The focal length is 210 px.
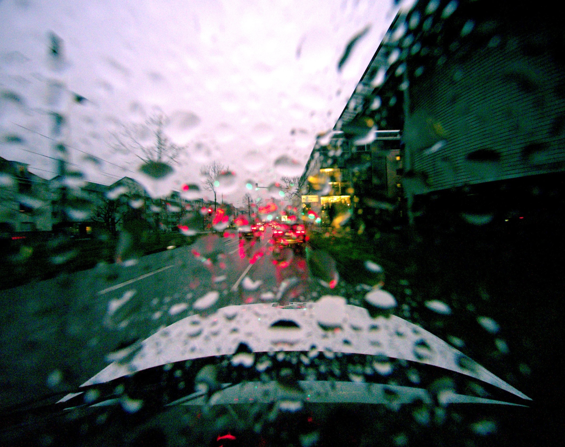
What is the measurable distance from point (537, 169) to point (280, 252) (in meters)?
16.3

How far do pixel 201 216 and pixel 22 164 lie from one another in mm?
30573

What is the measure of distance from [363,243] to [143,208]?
74591 mm

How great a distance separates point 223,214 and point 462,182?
26.5m

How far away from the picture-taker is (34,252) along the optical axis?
1299 centimetres

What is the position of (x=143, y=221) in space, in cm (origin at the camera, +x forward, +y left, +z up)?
(6658, 4503, 17)

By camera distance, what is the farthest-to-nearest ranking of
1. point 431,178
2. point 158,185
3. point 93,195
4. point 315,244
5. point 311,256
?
point 93,195
point 431,178
point 158,185
point 315,244
point 311,256

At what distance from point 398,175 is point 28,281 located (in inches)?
2387

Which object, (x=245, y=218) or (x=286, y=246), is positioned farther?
(x=245, y=218)

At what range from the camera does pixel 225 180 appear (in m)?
28.3

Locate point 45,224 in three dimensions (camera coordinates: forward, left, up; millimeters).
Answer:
(36028, 41167, -398)

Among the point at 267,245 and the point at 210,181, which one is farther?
the point at 210,181

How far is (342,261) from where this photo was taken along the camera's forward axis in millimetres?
7164

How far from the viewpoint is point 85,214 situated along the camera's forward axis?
52583 mm

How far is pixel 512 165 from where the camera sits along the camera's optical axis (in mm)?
13737

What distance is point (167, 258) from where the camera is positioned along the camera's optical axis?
950cm

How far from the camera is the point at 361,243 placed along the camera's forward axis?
11.6 m

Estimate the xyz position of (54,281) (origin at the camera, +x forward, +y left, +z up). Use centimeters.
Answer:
(608, 668, -169)

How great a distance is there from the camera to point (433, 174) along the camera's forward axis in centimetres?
1906

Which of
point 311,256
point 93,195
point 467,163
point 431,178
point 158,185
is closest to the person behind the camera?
point 311,256

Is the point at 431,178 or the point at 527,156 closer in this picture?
the point at 527,156

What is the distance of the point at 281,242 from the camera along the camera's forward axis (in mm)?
10832

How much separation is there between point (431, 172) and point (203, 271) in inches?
836
